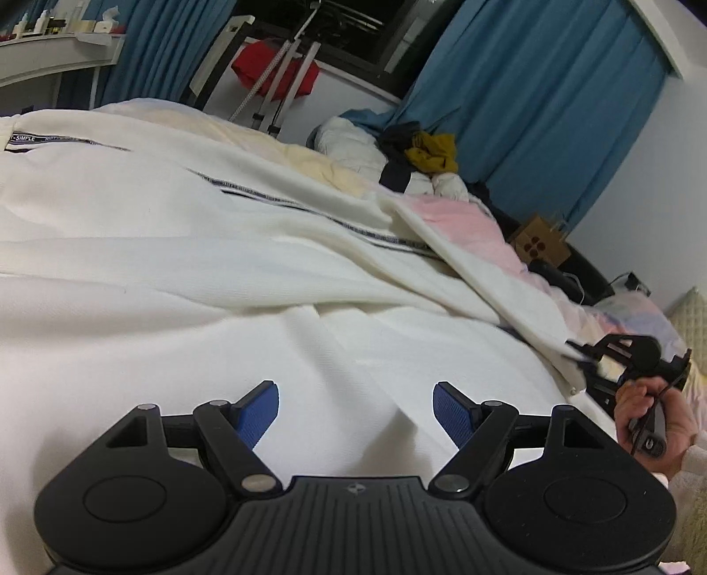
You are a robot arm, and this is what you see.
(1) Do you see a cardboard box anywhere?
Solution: Yes
